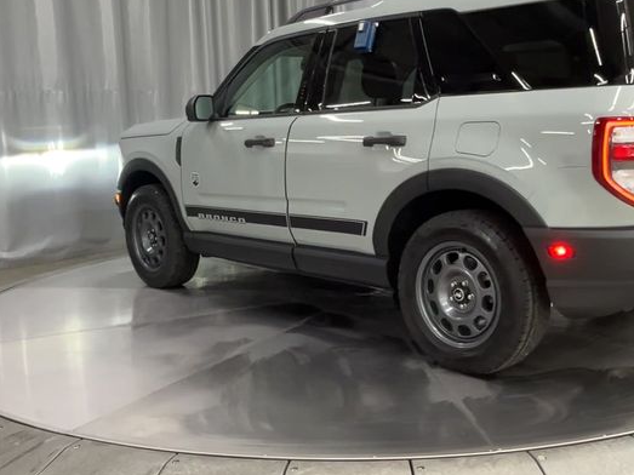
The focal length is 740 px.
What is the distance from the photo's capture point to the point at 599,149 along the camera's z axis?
280cm

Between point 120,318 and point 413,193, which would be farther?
point 120,318

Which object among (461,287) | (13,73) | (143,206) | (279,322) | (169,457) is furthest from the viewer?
(13,73)

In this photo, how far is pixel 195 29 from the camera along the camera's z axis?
8.19 metres

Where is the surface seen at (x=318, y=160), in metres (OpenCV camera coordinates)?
(0.01, -0.41, 3.96)

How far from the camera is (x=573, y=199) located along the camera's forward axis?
9.63 feet

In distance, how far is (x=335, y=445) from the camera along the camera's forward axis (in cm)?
284

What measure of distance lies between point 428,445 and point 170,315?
2.37m

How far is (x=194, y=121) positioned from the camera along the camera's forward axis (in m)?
4.88

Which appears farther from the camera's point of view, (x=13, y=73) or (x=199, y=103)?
(x=13, y=73)

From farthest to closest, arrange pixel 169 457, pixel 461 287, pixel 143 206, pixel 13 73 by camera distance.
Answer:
pixel 13 73 > pixel 143 206 > pixel 461 287 > pixel 169 457

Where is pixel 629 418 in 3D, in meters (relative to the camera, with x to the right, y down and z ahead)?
(1.25, 0.72, 2.91)

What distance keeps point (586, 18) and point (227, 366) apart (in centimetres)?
230

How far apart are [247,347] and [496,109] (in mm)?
1830

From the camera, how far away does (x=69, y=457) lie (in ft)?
9.38

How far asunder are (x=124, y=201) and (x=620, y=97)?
3.89m

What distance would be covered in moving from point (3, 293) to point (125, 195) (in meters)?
1.16

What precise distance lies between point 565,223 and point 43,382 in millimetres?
2554

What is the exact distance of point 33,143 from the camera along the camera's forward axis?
704 cm

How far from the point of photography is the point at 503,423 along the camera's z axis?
2.96m

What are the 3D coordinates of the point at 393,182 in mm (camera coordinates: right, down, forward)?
(370, -265, 3583)

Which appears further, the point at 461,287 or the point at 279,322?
the point at 279,322

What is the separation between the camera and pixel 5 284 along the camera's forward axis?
621 centimetres
